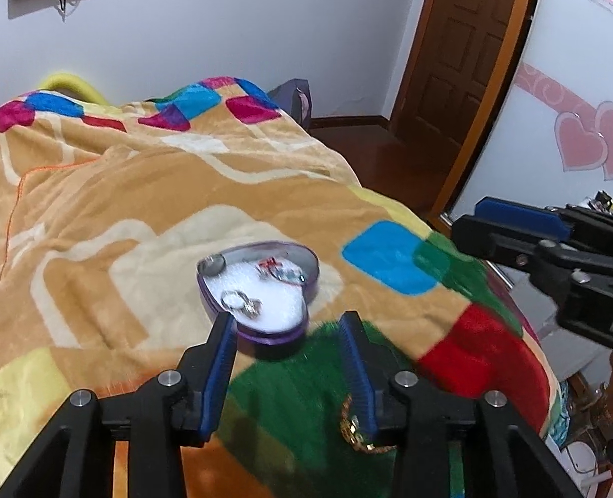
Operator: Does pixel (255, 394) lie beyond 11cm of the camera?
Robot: yes
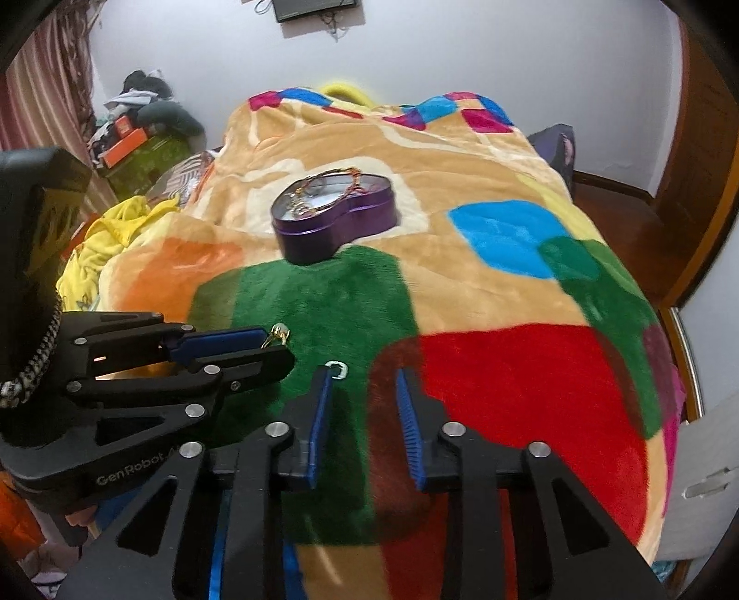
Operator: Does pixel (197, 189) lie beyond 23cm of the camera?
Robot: yes
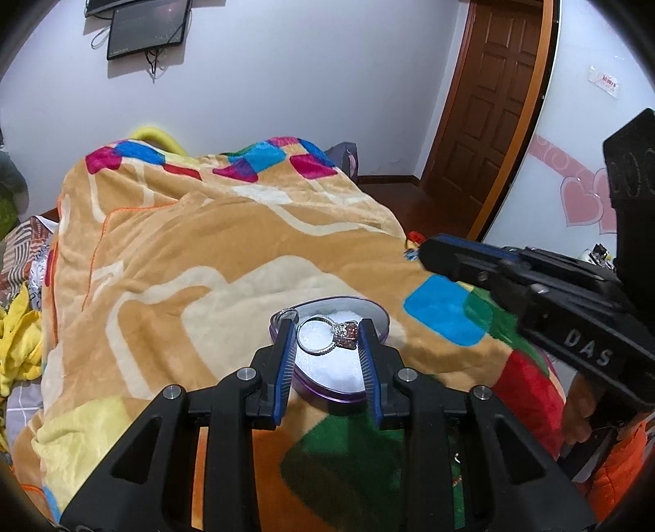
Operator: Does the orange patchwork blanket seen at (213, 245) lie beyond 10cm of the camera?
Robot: yes
